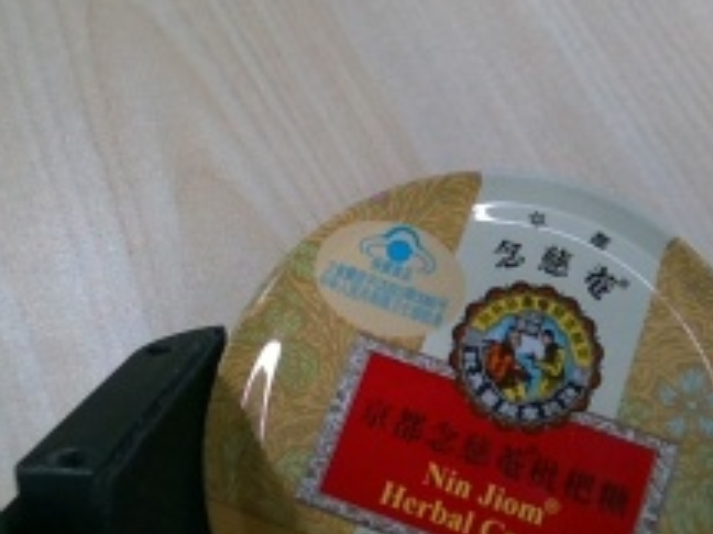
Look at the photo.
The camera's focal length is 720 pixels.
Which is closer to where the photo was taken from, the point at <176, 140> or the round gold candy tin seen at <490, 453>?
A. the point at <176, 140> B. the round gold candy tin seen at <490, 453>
B
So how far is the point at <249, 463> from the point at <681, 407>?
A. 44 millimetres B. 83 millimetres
A
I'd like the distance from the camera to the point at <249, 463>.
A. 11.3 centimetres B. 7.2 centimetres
B
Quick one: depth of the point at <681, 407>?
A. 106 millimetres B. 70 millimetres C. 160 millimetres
B
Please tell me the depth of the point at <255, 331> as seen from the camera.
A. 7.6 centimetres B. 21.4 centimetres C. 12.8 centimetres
A
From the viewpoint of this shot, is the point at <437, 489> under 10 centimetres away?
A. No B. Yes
B
